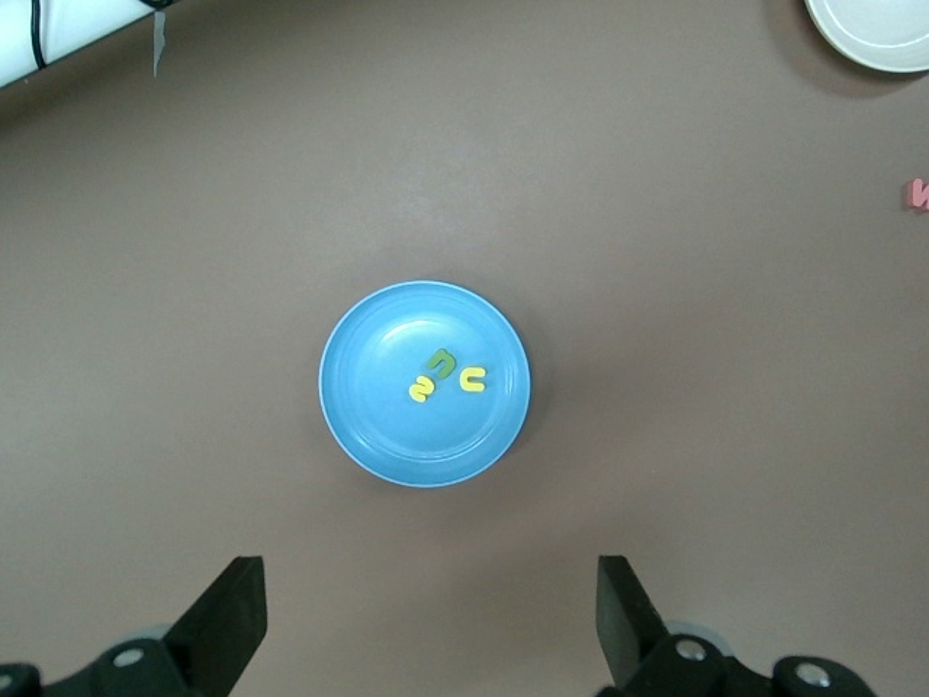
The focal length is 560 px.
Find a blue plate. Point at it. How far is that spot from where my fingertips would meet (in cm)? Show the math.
Where the fingertips would meet: pixel (433, 567), depth ≈ 16.4 cm
Blue plate: pixel (424, 369), depth ≈ 53.9 cm
Ahead = object depth - fingertip depth = 53.9 - 16.4 = 37.5 cm
Right of the fingertips ≈ -3.2 cm
Down from the fingertips ≈ -4.8 cm
Distance = sqrt(ahead^2 + right^2 + down^2) = sqrt(37.5^2 + (-3.2)^2 + (-4.8)^2) = 37.9 cm
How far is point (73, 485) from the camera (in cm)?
56.1
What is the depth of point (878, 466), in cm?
56.4
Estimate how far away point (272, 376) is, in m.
0.546
